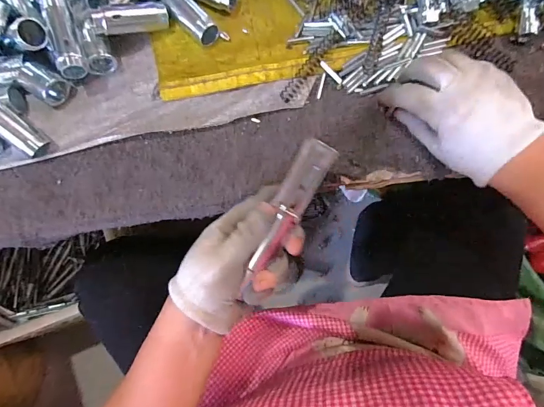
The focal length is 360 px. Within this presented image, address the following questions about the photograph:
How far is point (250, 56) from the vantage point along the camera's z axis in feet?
1.21

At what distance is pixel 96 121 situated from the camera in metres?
0.36

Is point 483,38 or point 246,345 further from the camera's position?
point 246,345

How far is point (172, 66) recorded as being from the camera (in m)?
0.37

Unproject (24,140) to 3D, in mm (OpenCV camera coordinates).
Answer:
(-225, -57, 336)

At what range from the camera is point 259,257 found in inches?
11.53

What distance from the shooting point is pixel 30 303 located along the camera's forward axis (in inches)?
29.27

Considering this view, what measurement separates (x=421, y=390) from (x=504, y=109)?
21.8 cm

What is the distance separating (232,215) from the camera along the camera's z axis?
0.975ft

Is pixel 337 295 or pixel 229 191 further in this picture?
pixel 337 295

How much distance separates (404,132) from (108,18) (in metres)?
0.29

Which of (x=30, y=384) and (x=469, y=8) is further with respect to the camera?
(x=30, y=384)

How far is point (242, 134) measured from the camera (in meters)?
0.36

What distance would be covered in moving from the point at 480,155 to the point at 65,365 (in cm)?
100.6

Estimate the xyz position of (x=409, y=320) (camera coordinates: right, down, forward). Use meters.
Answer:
(0.180, 0.154, 0.465)

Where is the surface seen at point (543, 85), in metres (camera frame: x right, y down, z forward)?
(0.267, -0.115, 0.359)

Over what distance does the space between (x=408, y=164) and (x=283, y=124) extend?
0.12 meters

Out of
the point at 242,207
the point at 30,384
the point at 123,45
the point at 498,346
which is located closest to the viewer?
the point at 242,207

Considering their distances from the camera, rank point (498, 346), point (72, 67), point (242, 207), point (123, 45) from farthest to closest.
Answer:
point (498, 346), point (123, 45), point (72, 67), point (242, 207)

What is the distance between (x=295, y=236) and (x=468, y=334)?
0.29 meters

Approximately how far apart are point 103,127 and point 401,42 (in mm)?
305

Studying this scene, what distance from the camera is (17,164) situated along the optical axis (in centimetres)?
35.4

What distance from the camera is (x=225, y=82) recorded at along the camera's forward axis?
36.3 cm
